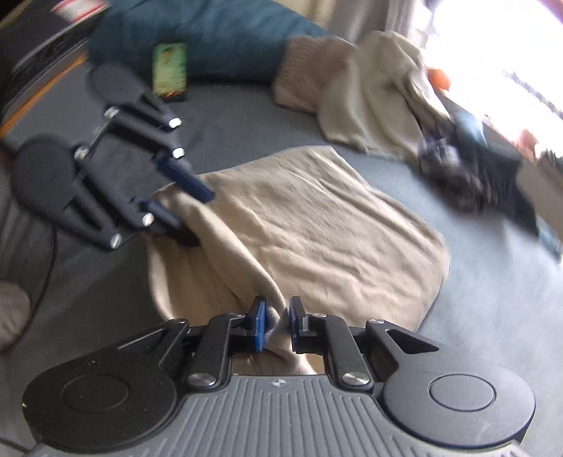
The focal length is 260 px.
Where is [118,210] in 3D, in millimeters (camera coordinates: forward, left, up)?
(140, 99, 20)

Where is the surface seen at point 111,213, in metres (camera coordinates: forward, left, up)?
(0.140, 0.105, 0.018)

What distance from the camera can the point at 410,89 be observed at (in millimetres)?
506

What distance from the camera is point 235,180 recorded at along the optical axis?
0.243 metres

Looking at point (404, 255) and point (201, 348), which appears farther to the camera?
point (404, 255)

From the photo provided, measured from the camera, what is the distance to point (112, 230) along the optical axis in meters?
0.133

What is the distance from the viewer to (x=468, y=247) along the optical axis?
0.331 metres

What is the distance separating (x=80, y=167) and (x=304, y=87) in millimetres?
586

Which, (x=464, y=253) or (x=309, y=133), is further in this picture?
(x=309, y=133)

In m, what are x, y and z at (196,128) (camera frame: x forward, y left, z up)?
(0.421, 0.147, 0.203)

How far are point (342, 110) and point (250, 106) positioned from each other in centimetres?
20.5

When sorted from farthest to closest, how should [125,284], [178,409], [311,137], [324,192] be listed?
1. [311,137]
2. [324,192]
3. [125,284]
4. [178,409]

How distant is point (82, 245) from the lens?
0.221m

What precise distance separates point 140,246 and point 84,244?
0.227 ft

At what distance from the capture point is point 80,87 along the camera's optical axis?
11.7 cm

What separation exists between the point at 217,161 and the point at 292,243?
20.4cm

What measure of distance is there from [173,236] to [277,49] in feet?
2.154

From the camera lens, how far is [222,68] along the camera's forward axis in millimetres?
550

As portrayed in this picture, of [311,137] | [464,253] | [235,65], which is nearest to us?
[464,253]

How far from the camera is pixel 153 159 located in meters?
0.176

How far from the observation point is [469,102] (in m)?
1.599

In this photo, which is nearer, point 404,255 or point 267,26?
point 404,255

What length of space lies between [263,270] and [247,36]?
0.681 meters
